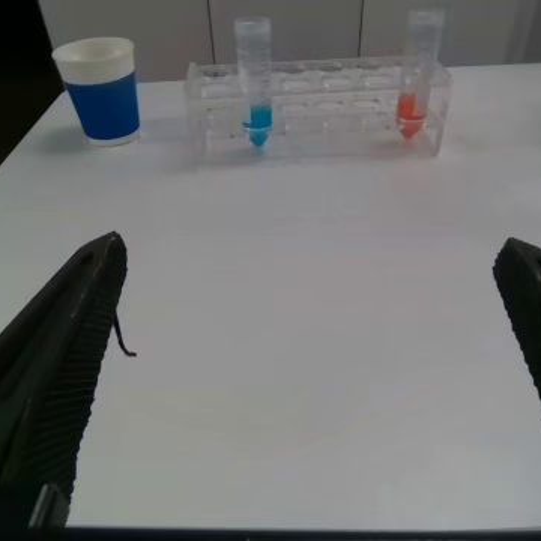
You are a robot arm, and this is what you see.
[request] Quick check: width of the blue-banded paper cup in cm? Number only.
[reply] 6.3
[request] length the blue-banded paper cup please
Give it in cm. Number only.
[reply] 10.4
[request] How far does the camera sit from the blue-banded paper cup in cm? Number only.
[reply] 44.3
